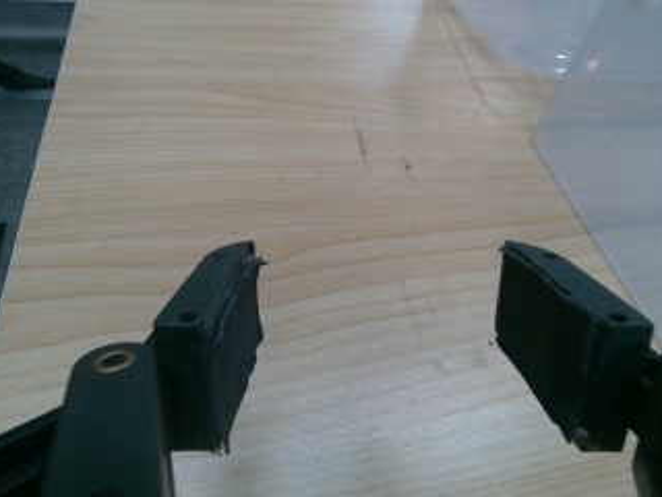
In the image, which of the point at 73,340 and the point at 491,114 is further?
the point at 491,114

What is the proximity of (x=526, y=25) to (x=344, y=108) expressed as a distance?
185 millimetres

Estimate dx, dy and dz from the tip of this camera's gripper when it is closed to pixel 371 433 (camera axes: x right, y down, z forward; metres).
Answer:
(0.003, 0.053, 0.032)

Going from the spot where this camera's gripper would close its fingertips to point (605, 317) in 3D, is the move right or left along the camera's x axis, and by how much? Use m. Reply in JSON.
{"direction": "right", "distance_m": 0.034}

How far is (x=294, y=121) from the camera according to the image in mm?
232

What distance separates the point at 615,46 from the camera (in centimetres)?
18.8

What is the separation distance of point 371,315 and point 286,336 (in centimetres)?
3.3

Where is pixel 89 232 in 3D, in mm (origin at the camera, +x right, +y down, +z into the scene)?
(-95, -6, 175)

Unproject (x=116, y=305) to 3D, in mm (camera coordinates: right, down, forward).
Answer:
(-76, 20, 160)

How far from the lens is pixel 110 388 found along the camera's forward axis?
6.1cm

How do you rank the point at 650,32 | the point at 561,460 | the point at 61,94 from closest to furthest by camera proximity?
1. the point at 561,460
2. the point at 650,32
3. the point at 61,94

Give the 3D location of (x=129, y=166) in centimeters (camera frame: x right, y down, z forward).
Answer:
(-8.9, -3.6, 19.9)

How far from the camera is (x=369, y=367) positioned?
0.159 m

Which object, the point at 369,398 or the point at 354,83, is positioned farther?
the point at 354,83

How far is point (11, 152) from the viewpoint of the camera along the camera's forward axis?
1085 millimetres

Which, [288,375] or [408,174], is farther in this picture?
[408,174]

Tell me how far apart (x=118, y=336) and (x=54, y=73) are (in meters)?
1.329

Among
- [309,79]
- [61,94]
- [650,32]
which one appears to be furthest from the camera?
[309,79]

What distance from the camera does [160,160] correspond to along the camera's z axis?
0.203 m

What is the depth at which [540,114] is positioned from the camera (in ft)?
0.866

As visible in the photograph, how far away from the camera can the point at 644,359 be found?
71mm

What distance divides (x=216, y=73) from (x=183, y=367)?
0.705 ft

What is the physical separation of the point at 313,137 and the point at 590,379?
0.179 m

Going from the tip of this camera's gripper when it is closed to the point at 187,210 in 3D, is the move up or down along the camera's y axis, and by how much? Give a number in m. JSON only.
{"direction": "up", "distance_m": 0.024}

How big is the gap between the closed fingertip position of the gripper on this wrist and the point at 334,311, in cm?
6.0

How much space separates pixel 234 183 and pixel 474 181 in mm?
117

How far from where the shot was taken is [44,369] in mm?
143
